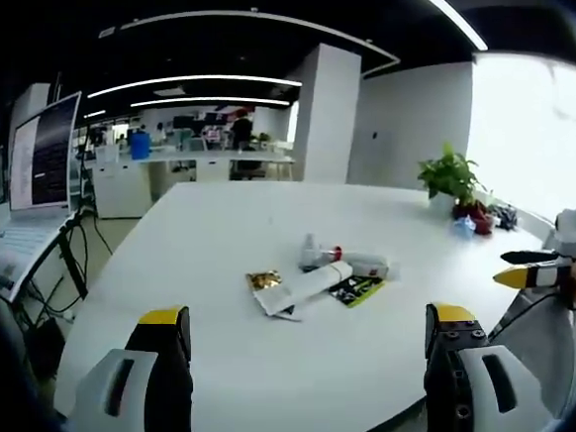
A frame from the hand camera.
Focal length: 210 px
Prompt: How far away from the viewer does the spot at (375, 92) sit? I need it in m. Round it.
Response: 3.0 m

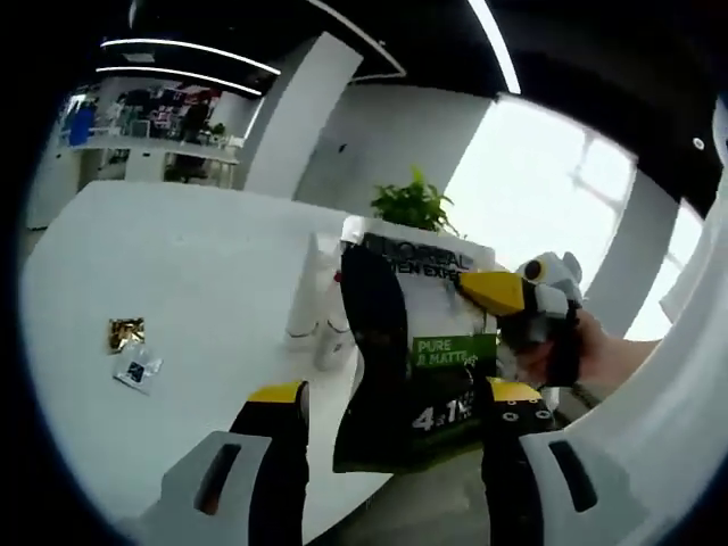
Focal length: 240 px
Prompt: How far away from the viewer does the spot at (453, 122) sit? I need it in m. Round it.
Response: 2.2 m

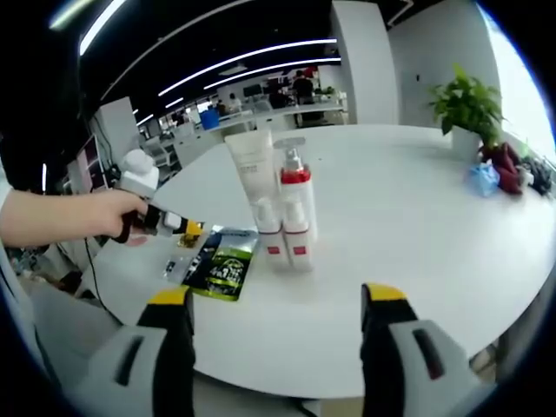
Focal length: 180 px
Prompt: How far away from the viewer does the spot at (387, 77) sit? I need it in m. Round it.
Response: 1.7 m

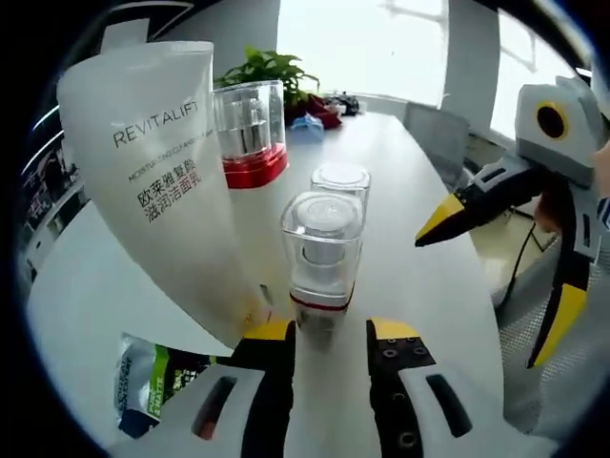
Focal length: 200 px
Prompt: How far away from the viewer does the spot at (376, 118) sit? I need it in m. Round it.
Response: 1.1 m

